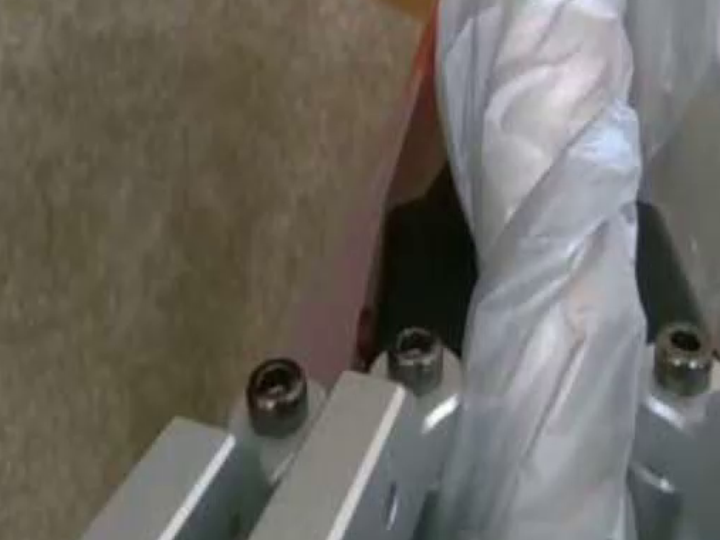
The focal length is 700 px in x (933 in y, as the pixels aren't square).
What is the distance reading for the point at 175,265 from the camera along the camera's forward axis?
1.164 feet

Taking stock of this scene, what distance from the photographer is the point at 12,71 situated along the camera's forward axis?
1.180 feet

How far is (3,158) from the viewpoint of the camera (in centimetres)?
35.0

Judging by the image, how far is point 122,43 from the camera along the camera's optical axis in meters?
0.373

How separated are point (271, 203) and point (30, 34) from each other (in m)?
0.135

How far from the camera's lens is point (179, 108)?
0.372 meters

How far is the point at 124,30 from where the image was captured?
375 mm

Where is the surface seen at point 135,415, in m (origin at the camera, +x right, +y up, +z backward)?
(-0.100, -0.048, -0.338)

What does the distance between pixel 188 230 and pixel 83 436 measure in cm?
8.3

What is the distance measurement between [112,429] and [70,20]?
158mm

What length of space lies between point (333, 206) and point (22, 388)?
15.5cm

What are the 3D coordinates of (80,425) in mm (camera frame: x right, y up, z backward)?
(-122, -51, -333)

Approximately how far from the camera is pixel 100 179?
0.356 meters

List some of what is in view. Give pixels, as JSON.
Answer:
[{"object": "bag", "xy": [540, 135]}]

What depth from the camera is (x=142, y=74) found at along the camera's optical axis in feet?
1.219
